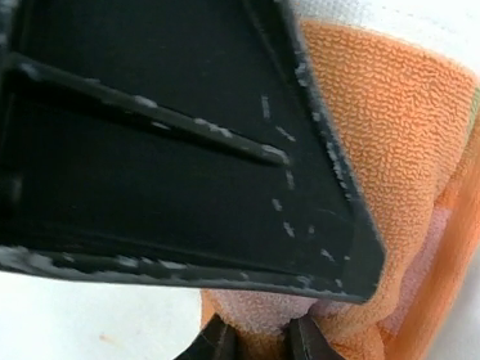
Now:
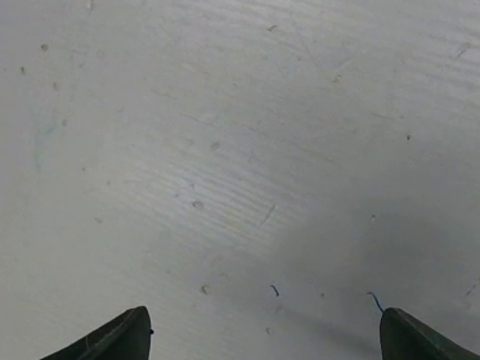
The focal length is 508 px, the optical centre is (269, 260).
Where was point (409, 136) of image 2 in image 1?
out of view
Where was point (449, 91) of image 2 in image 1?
out of view
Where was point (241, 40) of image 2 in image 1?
out of view
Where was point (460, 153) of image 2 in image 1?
out of view
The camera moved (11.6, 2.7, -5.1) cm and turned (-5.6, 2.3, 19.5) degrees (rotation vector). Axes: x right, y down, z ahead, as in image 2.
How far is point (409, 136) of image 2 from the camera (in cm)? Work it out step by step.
Same point in image 1: out of view, so can't triangulate
Depth ~ 17.3 cm
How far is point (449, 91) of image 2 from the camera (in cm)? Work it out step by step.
Same point in image 1: out of view, so can't triangulate
Depth ~ 16.5 cm
